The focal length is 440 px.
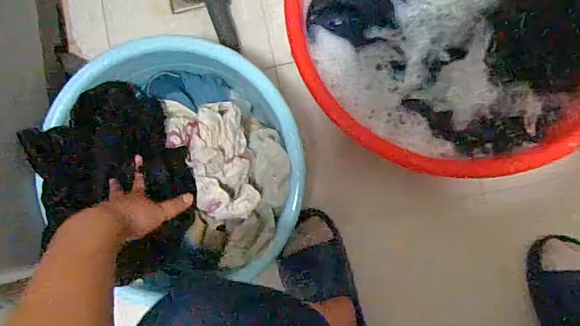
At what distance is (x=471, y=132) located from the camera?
1.953 feet

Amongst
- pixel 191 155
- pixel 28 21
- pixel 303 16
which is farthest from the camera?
pixel 28 21

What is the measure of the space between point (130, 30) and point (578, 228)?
0.888 m

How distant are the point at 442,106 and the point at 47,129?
548 millimetres

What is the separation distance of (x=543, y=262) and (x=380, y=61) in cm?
41.0

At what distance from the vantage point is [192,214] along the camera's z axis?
0.573 meters

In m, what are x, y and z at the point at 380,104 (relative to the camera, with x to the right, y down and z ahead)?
(0.130, -0.085, 0.637)

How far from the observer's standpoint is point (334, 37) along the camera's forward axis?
65.1 centimetres

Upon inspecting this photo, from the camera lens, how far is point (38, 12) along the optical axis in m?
0.780

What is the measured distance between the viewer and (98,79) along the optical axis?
656 millimetres

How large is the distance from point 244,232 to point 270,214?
43 mm

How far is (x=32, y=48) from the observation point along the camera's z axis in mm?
763

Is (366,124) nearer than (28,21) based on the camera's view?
Yes

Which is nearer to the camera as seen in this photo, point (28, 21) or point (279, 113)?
point (279, 113)

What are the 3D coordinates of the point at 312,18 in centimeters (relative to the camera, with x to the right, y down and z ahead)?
(3.3, -21.3, 65.3)

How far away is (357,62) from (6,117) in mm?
515

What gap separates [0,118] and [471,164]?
0.670m

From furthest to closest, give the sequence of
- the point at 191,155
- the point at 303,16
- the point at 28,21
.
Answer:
the point at 28,21 → the point at 303,16 → the point at 191,155

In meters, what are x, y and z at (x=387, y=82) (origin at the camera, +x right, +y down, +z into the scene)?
(0.141, -0.116, 0.642)

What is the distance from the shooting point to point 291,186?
2.020 ft

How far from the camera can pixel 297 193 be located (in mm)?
617

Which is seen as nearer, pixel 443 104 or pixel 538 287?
pixel 443 104

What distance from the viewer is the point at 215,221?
0.604 m
